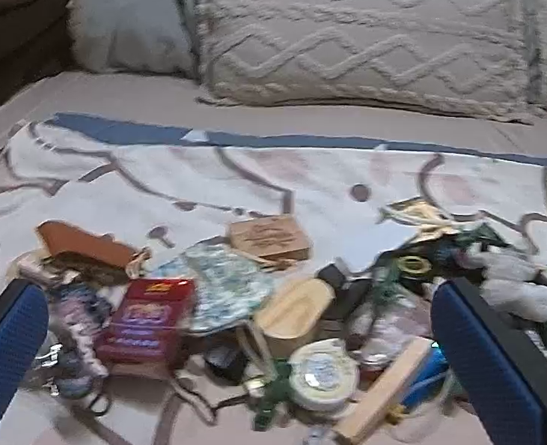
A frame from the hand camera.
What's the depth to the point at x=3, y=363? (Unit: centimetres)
approx. 8.4 cm

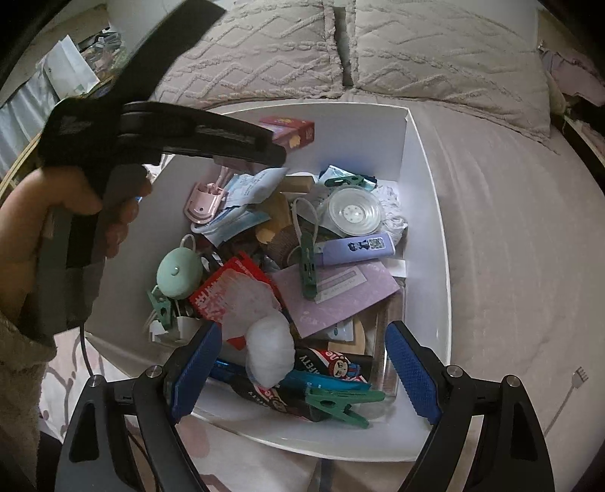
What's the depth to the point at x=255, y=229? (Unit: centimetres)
approx. 23.7 cm

